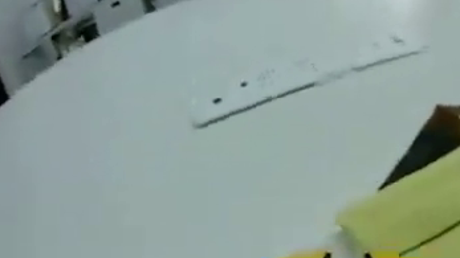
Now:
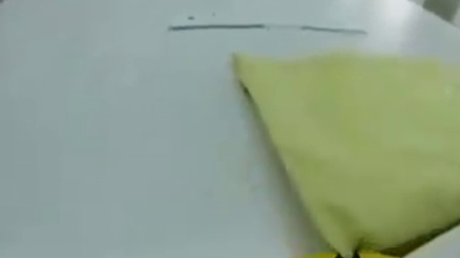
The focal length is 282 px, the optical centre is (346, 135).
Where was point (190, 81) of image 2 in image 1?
[260, 233]
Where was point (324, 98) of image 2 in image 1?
[447, 215]
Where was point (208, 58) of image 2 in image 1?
[267, 175]
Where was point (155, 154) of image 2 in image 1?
out of view
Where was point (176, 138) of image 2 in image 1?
out of view
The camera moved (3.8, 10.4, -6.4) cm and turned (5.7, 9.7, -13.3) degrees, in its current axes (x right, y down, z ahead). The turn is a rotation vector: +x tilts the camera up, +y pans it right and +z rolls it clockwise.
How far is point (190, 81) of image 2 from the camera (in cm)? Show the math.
Match in image 1: (260, 233)
Lens distortion: too large to triangulate
Depth ≈ 20.6 cm
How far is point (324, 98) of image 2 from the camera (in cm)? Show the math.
Match in image 1: (447, 215)
Lens distortion: too large to triangulate
Depth ≈ 22.4 cm
